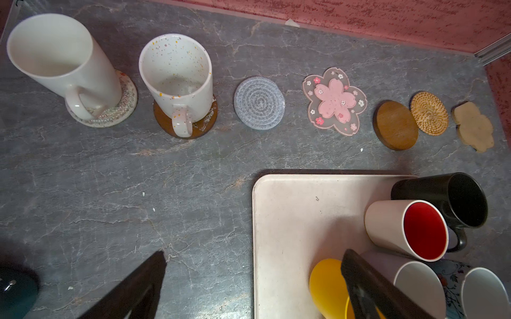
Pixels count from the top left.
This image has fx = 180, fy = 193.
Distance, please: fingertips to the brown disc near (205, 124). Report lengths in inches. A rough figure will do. 10 in.
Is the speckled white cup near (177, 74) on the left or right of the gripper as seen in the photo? Left.
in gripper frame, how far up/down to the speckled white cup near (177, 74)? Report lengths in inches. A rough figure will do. 3 in up.
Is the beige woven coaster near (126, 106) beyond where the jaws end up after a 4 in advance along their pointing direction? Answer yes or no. Yes.
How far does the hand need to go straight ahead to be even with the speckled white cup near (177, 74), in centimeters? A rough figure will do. 27 cm.
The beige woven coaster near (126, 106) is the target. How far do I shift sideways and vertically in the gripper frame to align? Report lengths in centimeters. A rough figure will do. 22 cm left, 2 cm up.
